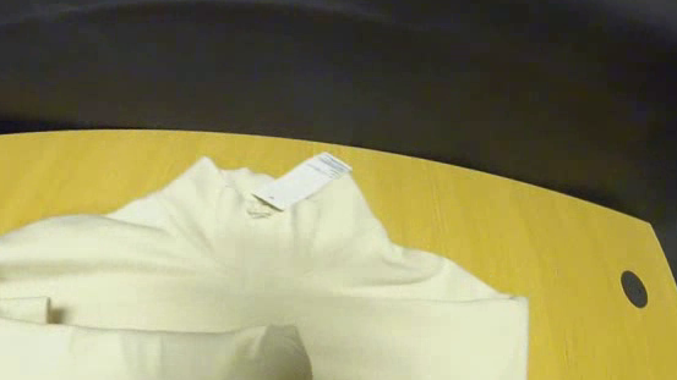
1. Pixel (492, 183) to the cream sweatshirt seen at (367, 336), how far?
28.5 cm
2. Find which of pixel (542, 115) and pixel (125, 325) lies farther from the camera.
Pixel (542, 115)
3. I'd like the distance from the camera to the cream sweatshirt seen at (367, 336).
25.6 cm
4. Pixel (441, 81) is how far from the camera?
33.8 cm
5. Camera distance of pixel (553, 163)?
41.1 cm
6. depth of pixel (492, 183) relative to pixel (194, 291), how much more
19.2 cm
7. In this picture, how far from the camera is pixel (272, 264)?
29.2 cm
